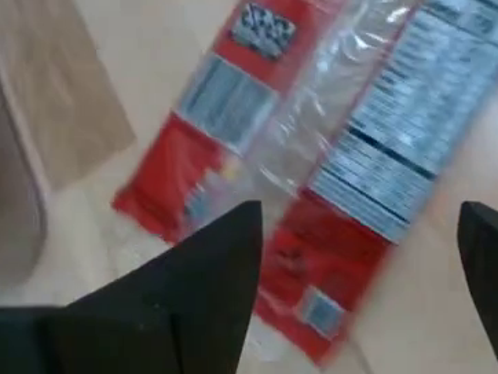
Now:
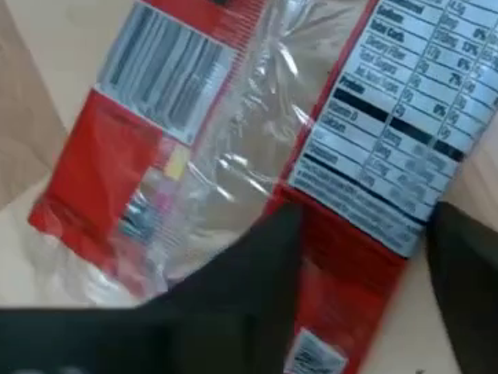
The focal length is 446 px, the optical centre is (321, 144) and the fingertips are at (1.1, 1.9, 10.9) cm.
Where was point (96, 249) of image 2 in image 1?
[161, 225]
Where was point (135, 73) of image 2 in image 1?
[206, 104]
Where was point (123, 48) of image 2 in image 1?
[198, 86]
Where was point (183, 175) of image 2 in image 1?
[234, 176]
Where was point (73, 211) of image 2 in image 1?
[149, 199]
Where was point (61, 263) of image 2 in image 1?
[134, 238]
